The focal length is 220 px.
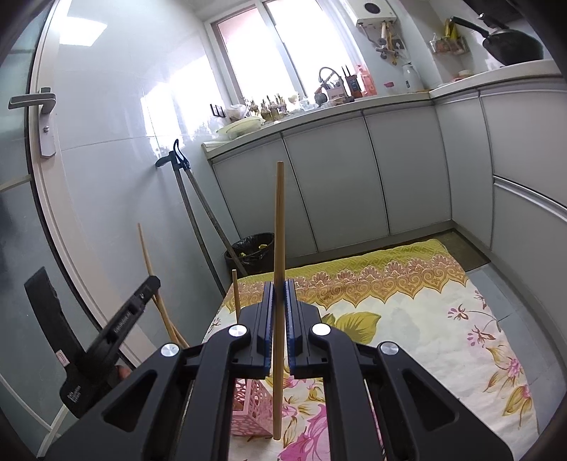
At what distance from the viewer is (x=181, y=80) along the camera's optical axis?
916mm

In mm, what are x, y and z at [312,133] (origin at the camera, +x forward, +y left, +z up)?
(935, -152, 473)

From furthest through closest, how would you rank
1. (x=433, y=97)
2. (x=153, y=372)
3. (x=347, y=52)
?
(x=347, y=52)
(x=433, y=97)
(x=153, y=372)

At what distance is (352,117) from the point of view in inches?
34.14

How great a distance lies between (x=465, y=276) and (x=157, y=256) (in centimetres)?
85.0

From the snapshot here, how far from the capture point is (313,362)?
0.205 ft

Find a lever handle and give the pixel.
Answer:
(32, 101)

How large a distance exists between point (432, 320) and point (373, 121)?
89.8cm

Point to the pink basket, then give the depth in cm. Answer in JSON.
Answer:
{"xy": [247, 407], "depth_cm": 18.5}

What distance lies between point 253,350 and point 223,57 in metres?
2.089

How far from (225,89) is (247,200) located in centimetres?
112.1

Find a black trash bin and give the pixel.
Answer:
[253, 251]

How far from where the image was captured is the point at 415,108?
0.773 metres

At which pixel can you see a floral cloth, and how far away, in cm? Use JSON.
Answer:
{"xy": [407, 319], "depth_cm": 32.6}

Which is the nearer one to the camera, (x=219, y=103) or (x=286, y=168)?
(x=286, y=168)

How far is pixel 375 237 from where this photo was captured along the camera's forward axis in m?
1.082

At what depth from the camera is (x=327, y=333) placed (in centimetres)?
7.2

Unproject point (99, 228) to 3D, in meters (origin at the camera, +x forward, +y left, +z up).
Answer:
(0.437, 0.482, 0.018)

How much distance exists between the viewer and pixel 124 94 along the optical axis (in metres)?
0.533

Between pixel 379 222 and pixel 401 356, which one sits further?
pixel 379 222

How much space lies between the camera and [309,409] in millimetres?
243
